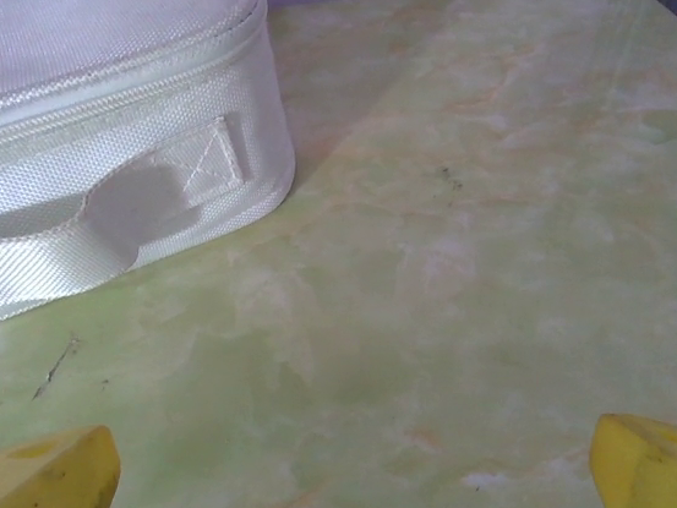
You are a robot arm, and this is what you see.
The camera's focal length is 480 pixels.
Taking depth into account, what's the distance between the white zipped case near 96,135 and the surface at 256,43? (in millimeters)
Approx. 65 millimeters.
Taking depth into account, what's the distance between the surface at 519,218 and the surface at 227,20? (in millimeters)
Approx. 147 millimeters.
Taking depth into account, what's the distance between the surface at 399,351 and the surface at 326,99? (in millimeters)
Approx. 175 millimeters.
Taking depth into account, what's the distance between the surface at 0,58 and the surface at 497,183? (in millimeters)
Approx. 211 millimeters.
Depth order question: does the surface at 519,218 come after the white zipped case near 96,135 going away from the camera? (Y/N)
Y.
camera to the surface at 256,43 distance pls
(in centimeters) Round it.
Approx. 18 centimeters.
